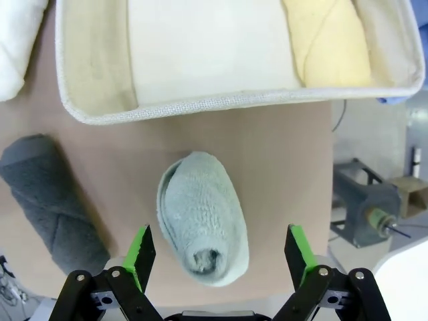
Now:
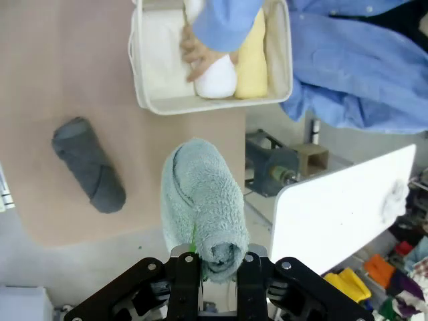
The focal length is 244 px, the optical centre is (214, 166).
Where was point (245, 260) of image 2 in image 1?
on the gripper
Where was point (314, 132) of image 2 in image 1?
[415, 163]
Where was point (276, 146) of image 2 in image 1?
[374, 181]
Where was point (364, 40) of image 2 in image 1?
out of view
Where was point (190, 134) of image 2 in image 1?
[227, 167]
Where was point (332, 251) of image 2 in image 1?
out of view
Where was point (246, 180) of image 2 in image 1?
[333, 223]
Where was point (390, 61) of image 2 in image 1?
out of view
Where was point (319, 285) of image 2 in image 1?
on the gripper
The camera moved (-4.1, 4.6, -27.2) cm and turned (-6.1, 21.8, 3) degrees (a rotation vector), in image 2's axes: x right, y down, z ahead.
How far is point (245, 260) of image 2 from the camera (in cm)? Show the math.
In image 1: it moves with the camera, so can't triangulate
Depth: about 10.3 cm
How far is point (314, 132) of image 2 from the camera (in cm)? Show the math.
In image 1: (415, 163)
Lens distortion: too large to triangulate
Depth: about 191.9 cm
